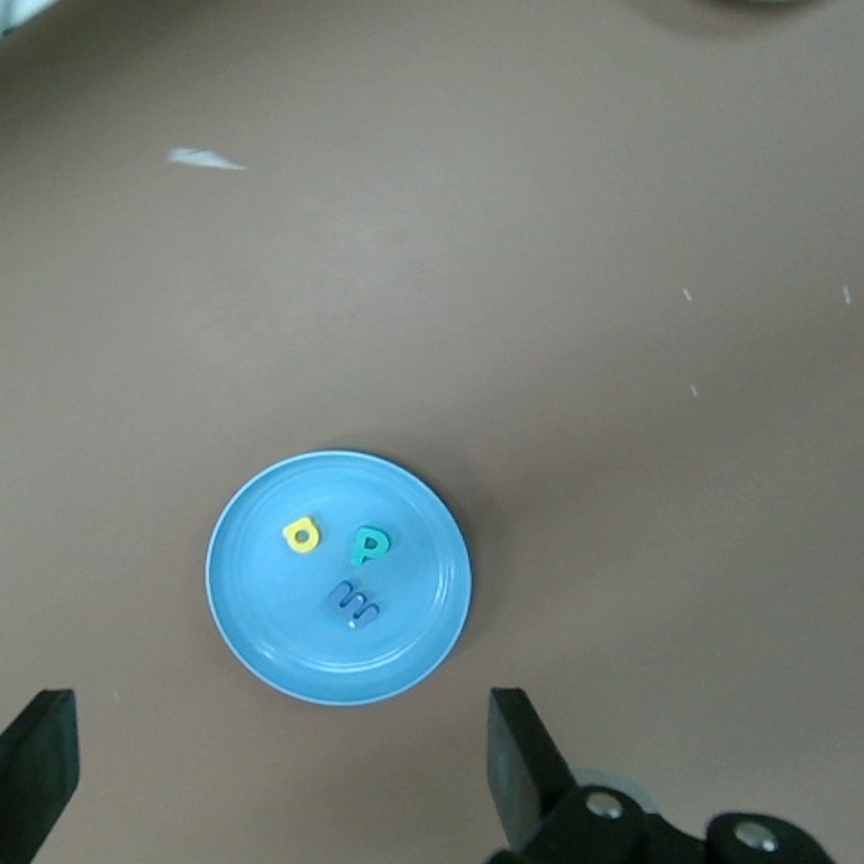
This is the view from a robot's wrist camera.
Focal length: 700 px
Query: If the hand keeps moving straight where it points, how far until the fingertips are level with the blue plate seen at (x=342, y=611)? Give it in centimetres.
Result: 36.1 centimetres ahead.
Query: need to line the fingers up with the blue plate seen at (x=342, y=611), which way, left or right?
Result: Right for the blue plate seen at (x=342, y=611).
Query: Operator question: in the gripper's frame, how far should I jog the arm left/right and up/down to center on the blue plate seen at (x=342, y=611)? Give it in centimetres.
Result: It's 2.0 centimetres right and 10.0 centimetres down.
